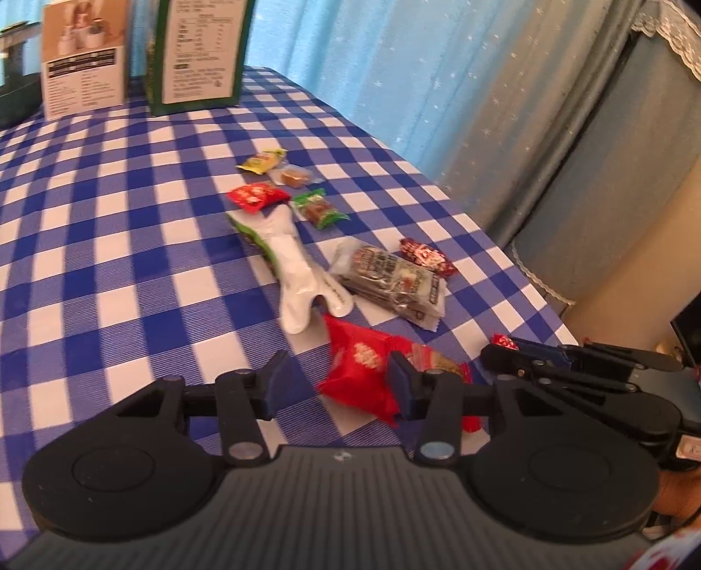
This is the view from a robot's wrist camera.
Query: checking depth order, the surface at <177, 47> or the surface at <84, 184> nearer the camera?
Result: surface at <84, 184>
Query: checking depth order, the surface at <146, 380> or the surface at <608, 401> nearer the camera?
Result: surface at <608, 401>
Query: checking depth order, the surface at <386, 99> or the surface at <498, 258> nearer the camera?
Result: surface at <498, 258>
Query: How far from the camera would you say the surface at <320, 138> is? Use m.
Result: 0.375
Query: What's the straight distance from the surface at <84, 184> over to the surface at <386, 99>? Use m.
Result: 0.741
